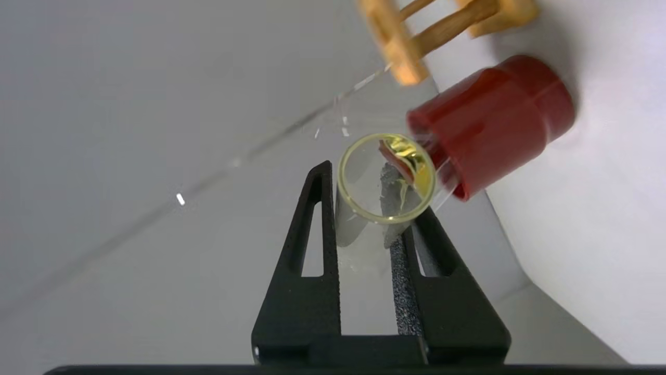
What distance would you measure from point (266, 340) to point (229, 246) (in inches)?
16.60

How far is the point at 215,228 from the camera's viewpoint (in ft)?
1.50

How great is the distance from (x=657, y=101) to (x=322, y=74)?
0.32 m

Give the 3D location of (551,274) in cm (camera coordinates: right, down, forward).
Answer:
(28.8, 11.6, 43.1)

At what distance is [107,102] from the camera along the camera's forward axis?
0.40m

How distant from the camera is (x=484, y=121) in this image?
221 mm

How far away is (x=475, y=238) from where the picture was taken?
1.673 feet

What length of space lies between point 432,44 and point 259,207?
31.4 centimetres

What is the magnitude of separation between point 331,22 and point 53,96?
33.6 cm

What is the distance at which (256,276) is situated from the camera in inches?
19.07

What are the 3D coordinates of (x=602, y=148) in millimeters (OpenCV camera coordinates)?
(184, -25, 224)

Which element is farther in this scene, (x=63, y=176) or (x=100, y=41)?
(x=63, y=176)

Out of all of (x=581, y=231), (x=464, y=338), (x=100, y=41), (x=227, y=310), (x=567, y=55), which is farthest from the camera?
(x=227, y=310)

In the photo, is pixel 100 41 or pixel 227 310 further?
pixel 227 310

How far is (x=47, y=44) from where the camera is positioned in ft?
1.21

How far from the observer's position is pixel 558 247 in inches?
14.62

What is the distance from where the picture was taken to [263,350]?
0.07 meters

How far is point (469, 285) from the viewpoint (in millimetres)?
78

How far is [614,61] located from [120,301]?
58.2 cm

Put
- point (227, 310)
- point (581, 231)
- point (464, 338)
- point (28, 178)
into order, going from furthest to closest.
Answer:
point (227, 310)
point (28, 178)
point (581, 231)
point (464, 338)

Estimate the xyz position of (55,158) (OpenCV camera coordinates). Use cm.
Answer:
(-33.4, -3.2, 40.5)

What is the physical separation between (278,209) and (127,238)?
20.5 cm
